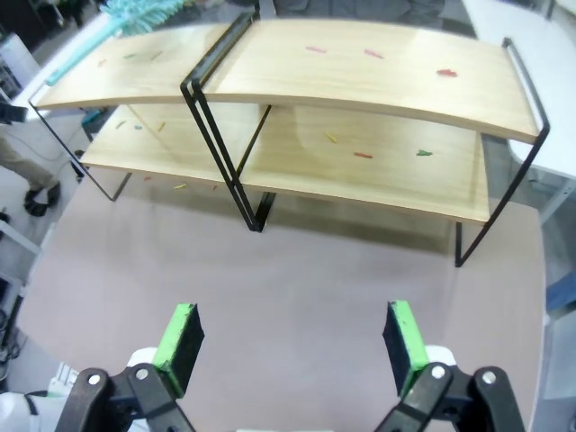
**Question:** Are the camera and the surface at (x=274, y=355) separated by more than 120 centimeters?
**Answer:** no

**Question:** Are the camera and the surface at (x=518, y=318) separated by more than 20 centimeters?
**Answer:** yes

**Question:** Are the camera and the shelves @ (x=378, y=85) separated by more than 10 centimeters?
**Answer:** yes

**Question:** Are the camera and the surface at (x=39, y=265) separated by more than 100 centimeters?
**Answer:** no

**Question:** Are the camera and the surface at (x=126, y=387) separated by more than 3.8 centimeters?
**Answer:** yes

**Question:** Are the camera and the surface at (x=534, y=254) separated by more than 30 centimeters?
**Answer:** yes

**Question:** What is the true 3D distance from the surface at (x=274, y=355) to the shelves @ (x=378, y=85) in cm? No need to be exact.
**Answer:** They're about 45 centimeters apart.

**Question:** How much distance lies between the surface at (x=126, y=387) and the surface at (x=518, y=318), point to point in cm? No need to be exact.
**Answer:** About 63 centimeters.

